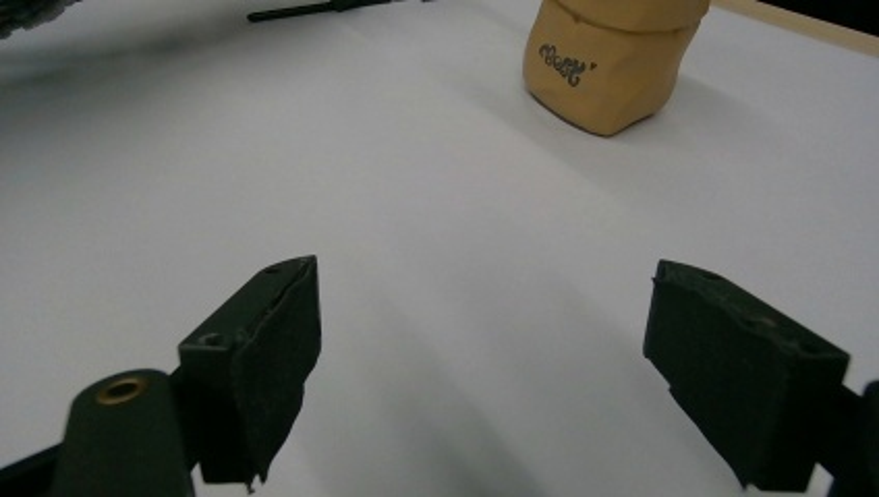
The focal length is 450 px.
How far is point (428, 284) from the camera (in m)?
0.183
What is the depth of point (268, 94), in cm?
28.4
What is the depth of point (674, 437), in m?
0.141
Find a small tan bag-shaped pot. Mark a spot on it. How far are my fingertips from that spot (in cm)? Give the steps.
Where the fingertips would meet: pixel (474, 274), depth ~ 11.2 cm
Small tan bag-shaped pot: pixel (606, 48), depth ~ 21.2 cm
Forward = object depth - fingertip depth = 21.2 - 11.2 = 10.0 cm
Right of the fingertips ~ 7.0 cm
Down from the fingertips ~ -10.1 cm
Distance = sqrt(forward**2 + right**2 + down**2) = sqrt(10.0**2 + 7.0**2 + (-10.1)**2) = 15.8 cm
